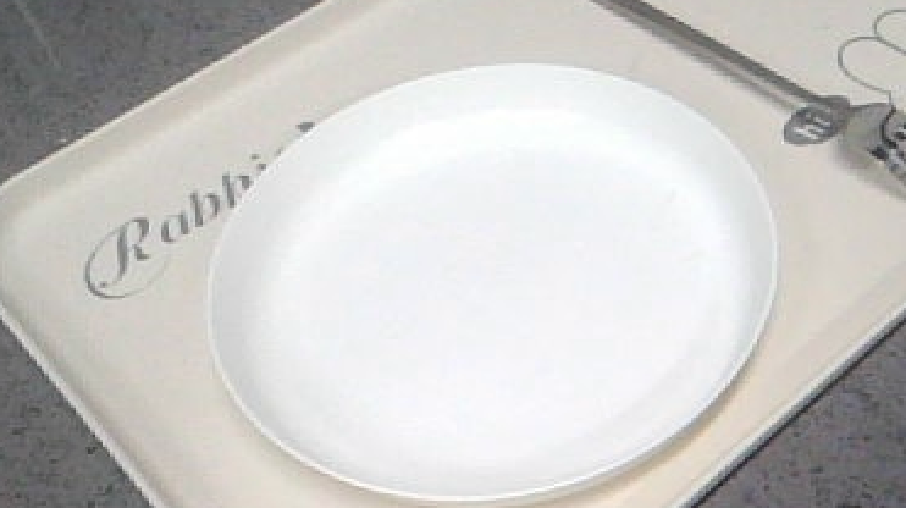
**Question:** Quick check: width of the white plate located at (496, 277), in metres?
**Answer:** 0.181 metres

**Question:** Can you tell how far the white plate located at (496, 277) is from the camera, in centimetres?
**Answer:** 40.3 centimetres

